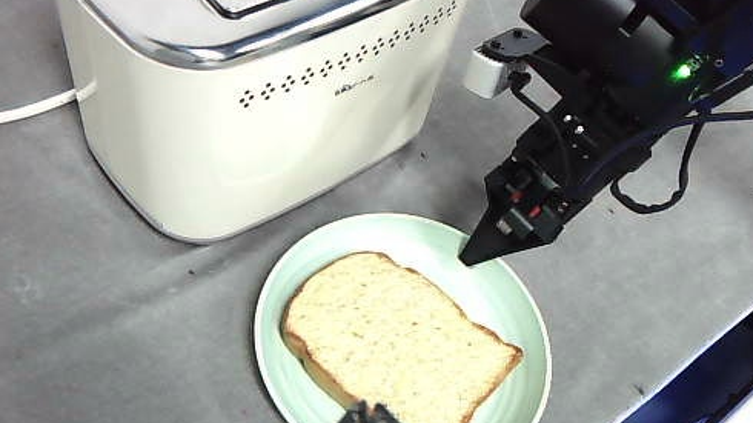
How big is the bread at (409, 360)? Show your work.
Real span ≈ 14.0 cm
Edges: (306, 282), (475, 410)
Span in pixels = √((475 − 306)² + (410 − 282)²) = 212 px
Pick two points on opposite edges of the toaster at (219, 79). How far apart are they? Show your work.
Real span ≈ 24.2 cm
Edges: (74, 79), (437, 79)
Span in pixels = 437 − 74 = 363 px
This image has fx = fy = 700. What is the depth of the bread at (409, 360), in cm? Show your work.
Depth = focal length × real span ÷ span in pixels = 700 × 14.0 ÷ 212 = 46.2 cm
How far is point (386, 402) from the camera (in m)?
0.436
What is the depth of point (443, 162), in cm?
57.7
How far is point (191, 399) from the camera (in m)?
0.439
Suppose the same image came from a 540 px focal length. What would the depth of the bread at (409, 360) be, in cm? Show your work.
Depth = focal length × real span ÷ span in pixels = 540 × 14.0 ÷ 212 = 35.7 cm
